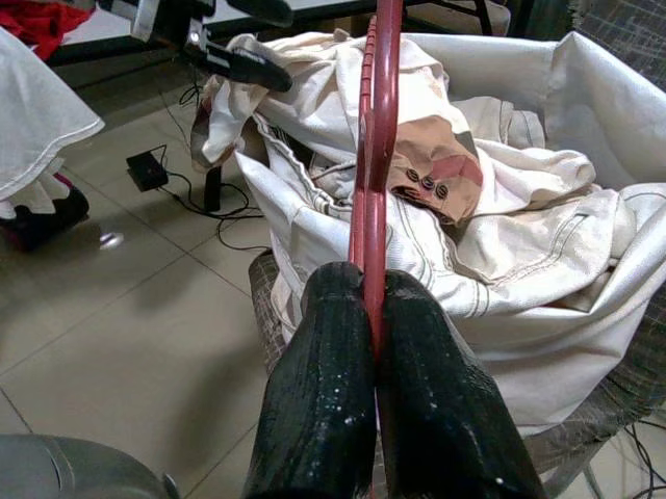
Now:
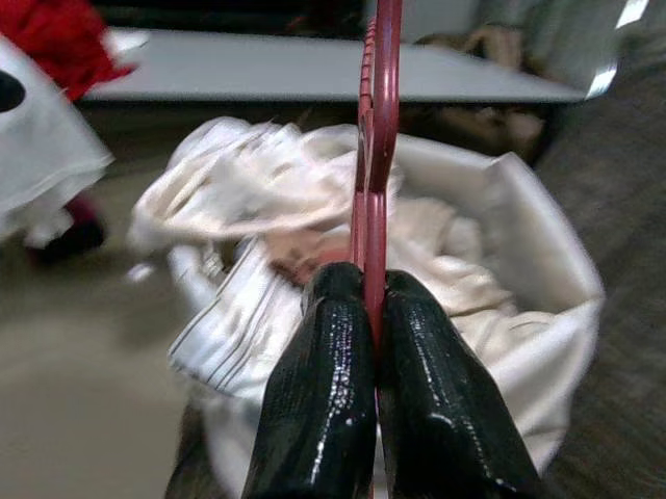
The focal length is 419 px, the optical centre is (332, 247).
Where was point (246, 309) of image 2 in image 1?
hidden
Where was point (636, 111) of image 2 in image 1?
out of view
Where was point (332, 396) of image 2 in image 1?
on the gripper
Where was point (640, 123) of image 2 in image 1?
out of view
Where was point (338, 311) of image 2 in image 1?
on the gripper
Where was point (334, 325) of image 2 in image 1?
on the gripper
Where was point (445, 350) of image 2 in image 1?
on the gripper
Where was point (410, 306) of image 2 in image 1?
on the gripper
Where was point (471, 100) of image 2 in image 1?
out of view
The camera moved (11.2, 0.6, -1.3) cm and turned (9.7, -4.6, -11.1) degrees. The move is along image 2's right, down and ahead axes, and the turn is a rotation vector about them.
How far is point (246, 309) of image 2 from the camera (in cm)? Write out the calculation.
In image 1: hidden, so can't triangulate
Depth by eye ≈ 24.8 cm
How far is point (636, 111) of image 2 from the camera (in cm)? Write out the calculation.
In image 1: out of view, so can't triangulate
Depth by eye ≈ 50.2 cm
